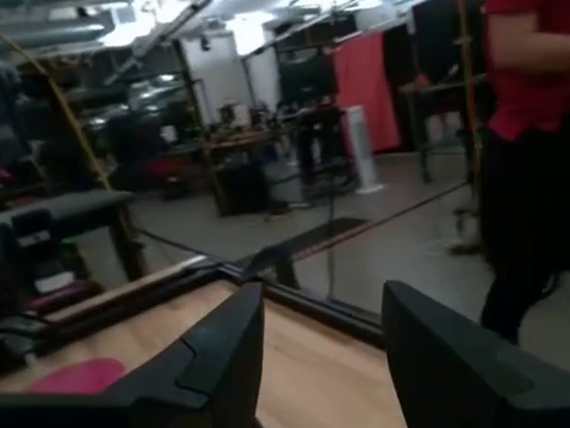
From where the picture was taken, the spot at pixel (245, 111) is about 17.0 feet away.
Measured from the camera, the spot at pixel (130, 308) is 2.3 feet away.
The camera depth at the spot at pixel (419, 223) is 10.3 feet.
